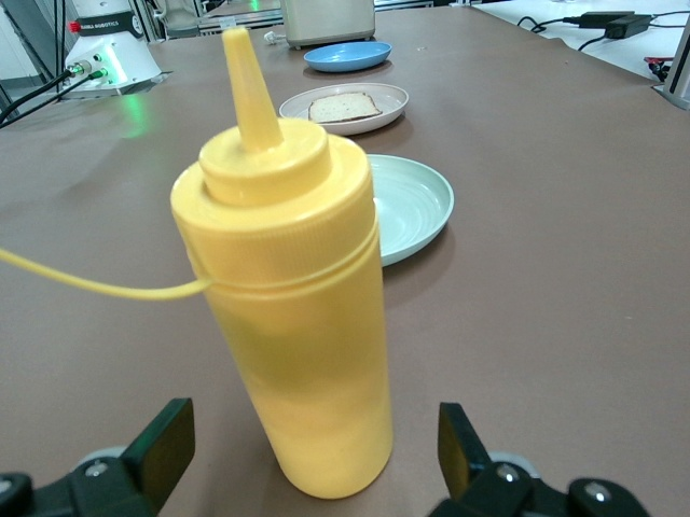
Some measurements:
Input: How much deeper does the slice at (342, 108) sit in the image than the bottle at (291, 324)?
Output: 51.3 cm
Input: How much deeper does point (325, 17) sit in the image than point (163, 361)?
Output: 81.1 cm
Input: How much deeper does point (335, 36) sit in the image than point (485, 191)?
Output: 69.7 cm
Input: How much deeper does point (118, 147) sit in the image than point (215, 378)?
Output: 38.6 cm
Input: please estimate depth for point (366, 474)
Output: 20.2 cm
